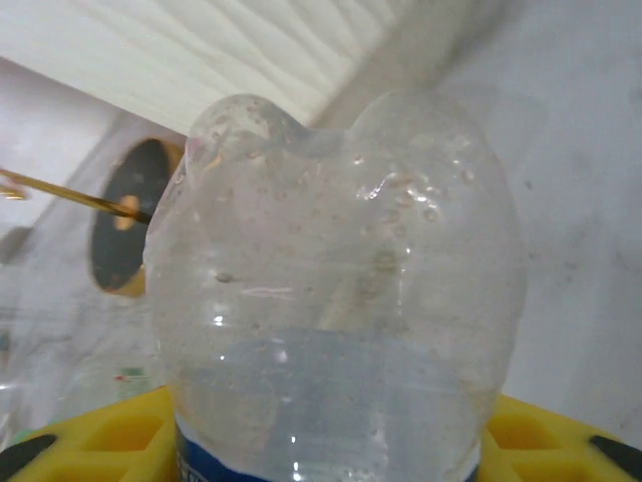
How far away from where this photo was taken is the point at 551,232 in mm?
166

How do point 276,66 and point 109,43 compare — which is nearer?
point 109,43

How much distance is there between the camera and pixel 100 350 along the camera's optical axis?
38.3 centimetres

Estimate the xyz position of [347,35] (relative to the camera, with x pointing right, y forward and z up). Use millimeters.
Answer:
(12, 170, 90)

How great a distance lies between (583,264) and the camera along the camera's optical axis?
0.510ft

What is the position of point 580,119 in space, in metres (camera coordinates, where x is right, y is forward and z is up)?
(0.112, 0.169, 0.054)

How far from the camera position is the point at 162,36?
14.3 centimetres

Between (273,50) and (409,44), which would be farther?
(409,44)

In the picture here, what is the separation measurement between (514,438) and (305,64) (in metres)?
0.16

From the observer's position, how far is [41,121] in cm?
47.5

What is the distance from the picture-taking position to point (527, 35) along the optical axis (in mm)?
193

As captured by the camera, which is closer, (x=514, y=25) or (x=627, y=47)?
(x=627, y=47)

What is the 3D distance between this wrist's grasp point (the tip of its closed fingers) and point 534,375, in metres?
0.11

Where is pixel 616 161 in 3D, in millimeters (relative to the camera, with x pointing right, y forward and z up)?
(119, 157, 33)

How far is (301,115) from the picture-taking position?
0.655 ft

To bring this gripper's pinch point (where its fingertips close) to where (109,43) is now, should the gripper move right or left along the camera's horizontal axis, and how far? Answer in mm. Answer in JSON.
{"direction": "left", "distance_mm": 78}

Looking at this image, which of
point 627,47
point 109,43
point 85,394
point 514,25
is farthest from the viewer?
point 85,394

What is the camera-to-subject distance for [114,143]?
48.8 centimetres

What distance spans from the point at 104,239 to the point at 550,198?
38.2 cm

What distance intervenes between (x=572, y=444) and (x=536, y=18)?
20.4 cm

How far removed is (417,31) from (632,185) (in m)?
0.12

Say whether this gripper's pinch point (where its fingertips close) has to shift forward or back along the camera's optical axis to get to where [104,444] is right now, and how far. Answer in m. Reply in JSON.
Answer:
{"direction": "back", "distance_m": 0.030}

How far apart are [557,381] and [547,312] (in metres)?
0.03

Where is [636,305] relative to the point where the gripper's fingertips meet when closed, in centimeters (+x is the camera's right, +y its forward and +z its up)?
(11.5, 4.9, 1.4)

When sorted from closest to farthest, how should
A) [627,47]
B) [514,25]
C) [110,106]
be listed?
[627,47] → [514,25] → [110,106]

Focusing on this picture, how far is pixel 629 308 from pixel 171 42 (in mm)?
196

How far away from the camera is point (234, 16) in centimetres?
14.3
